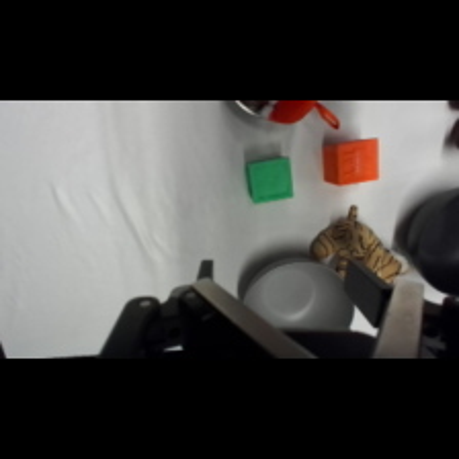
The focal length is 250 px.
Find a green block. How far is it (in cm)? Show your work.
Position in the image: (271, 181)
Edge pixels: (248, 184), (291, 177)
Span in pixels = sqrt((291 - 248)**2 + (184 - 177)**2) = 44 px
Actual span ~ 5.8 cm
Distance = focal length * actual span / span in pixels = 250 * 5.8 / 44 = 33.0 cm
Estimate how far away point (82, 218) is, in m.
0.395
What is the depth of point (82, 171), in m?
0.375
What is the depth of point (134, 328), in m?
0.086
